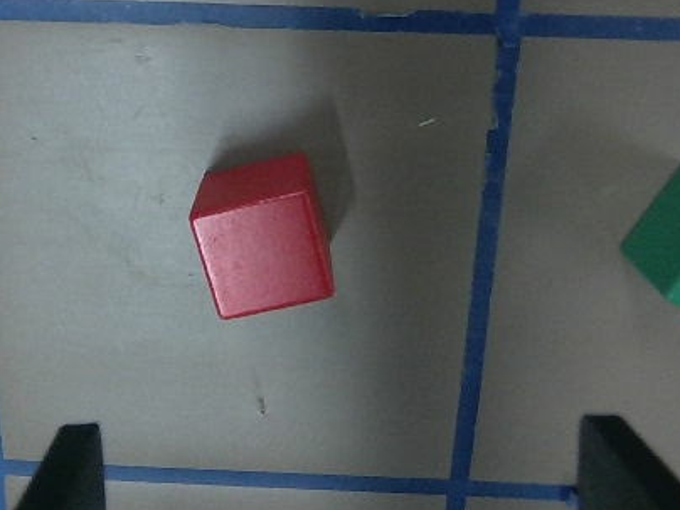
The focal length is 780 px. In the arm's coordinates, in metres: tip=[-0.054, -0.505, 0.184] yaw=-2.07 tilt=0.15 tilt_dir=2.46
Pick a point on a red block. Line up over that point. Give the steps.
Red block: at (256, 212)
Where the gripper would land: (317, 199)
Gap right in the image ≈ -0.024 m
Gap up in the image ≈ -0.003 m
Image right, in the arm's axes = (cos(yaw), sin(yaw)) = (cos(-2.07), sin(-2.07)) = (-0.479, -0.878)
Image up, in the arm's axes = (-sin(yaw), cos(yaw)) = (0.878, -0.479)
Move = gap right × image right + gap up × image up = -0.024 × (-0.479, -0.878) + (-0.003) × (0.878, -0.479) = (0.009, 0.023) m
Goal = tip + move = (-0.054, -0.505) + (0.009, 0.023) = (-0.045, -0.482) m
Length of the move = √(0.009² + 0.023²) = 0.025 m
Lined up to begin with (within 0.02 m)? 0.025 ≥ 0.02, so no
